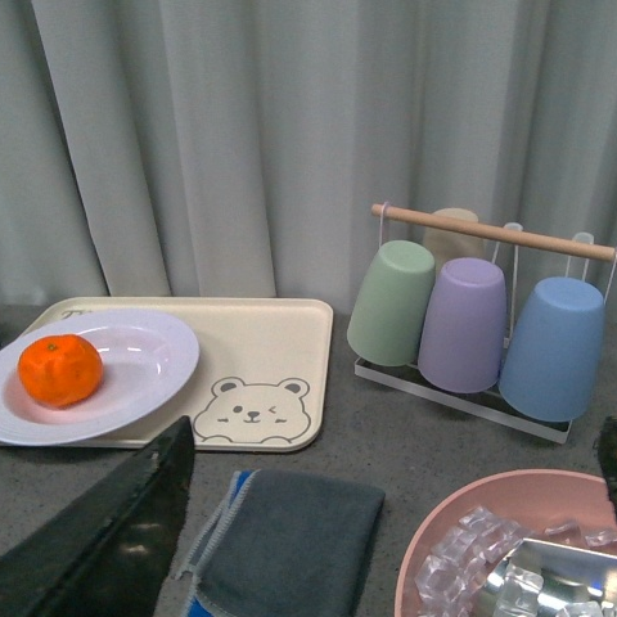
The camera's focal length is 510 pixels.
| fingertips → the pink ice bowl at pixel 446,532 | 0.24 m |
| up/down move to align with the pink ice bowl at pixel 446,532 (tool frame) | 0.20 m down |
